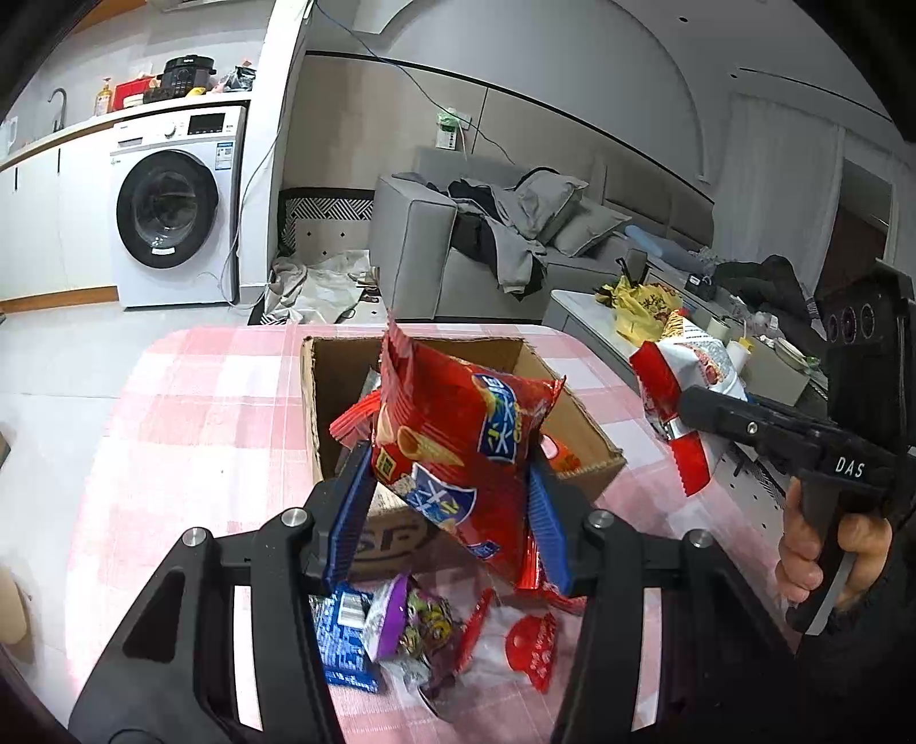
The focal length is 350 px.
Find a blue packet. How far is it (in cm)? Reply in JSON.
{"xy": [338, 616], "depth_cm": 21.6}
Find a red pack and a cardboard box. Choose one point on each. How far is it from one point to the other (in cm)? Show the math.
Red pack: pixel (456, 424), depth ≈ 9.8 cm
Cardboard box: pixel (335, 365), depth ≈ 37.1 cm
Offset in the image plane ≈ 12.7 cm
Depth offset = 37.1 - 9.8 = 27.3 cm
Distance = √(offset in the image plane² + depth offset²) = √(12.7² + 27.3²) = 30.1 cm
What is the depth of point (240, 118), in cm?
124.6
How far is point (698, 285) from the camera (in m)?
1.649
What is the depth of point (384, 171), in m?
2.205
